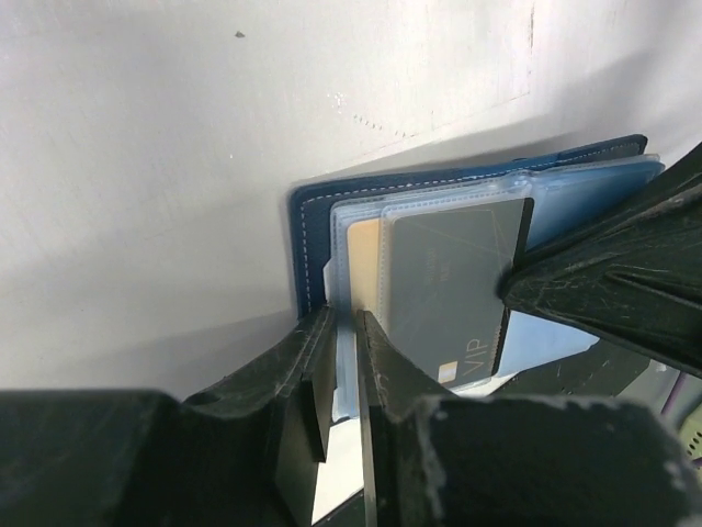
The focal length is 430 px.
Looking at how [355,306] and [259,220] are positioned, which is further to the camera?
[355,306]

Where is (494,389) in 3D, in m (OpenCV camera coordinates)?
(0.083, 0.073, 0.256)

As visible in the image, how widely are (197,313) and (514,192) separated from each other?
11.4 centimetres

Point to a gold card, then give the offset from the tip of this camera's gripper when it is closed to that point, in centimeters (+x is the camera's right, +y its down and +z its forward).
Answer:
(364,258), offset (0.8, -1.9, -0.6)

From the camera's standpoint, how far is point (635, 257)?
146 millimetres

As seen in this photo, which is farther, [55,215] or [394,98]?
[394,98]

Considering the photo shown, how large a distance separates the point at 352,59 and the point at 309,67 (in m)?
0.01

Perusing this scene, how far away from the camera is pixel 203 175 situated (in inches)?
4.46

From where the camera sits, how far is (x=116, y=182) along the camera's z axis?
0.338 feet

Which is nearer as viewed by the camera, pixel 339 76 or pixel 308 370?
pixel 308 370

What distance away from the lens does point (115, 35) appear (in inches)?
3.59

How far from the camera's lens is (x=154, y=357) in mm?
127

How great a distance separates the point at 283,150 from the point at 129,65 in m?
0.04

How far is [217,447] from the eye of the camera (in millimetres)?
46

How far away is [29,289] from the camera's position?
0.335 feet

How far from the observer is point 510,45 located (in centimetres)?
15.2

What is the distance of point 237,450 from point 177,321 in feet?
0.29

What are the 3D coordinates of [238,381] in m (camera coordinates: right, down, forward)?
(-0.022, 0.022, 0.082)

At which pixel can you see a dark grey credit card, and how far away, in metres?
(455, 280), 0.161 metres
